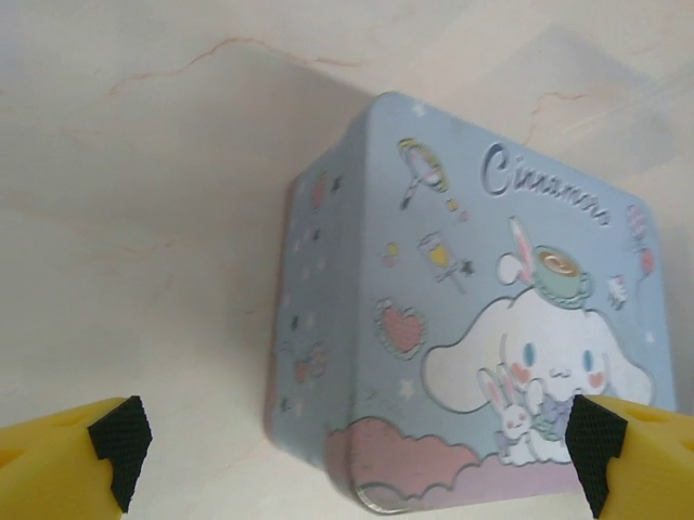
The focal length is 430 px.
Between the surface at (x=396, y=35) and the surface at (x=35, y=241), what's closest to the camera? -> The surface at (x=35, y=241)
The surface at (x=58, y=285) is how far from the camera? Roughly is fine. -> 148 mm
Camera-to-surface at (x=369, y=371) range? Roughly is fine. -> 118 mm
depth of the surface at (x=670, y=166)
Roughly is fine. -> 411 mm
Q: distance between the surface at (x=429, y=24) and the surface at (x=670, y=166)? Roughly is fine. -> 302 mm
